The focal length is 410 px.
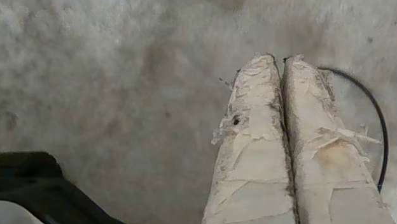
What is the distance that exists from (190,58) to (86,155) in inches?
7.94

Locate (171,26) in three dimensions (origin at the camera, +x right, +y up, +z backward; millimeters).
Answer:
(-35, 118, -566)

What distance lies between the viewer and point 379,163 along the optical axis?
52.8cm

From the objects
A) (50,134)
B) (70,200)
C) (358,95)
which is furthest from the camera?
(50,134)

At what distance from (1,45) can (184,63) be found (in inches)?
10.45

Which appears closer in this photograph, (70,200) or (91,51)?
(70,200)

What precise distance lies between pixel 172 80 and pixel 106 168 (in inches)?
6.18

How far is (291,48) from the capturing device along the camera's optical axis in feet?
1.769

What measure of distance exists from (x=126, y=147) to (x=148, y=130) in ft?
0.130

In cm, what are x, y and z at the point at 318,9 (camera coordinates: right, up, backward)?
(16.1, 13.6, -52.8)

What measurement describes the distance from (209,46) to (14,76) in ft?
0.931

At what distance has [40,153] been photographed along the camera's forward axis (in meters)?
0.564

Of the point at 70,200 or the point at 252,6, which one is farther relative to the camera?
the point at 252,6

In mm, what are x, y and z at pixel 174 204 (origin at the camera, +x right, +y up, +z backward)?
(-32, -129, -584)

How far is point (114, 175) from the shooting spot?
0.597 meters

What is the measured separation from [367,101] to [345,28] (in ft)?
0.334

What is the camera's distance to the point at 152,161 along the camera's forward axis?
0.585 metres

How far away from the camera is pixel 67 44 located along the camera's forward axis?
1.950ft

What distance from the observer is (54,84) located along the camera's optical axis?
1.975ft

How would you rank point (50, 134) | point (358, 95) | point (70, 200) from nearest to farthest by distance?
point (70, 200), point (358, 95), point (50, 134)

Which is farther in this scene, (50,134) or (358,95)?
(50,134)

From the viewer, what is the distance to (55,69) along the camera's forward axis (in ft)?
1.969

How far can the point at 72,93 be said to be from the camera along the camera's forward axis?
0.599m
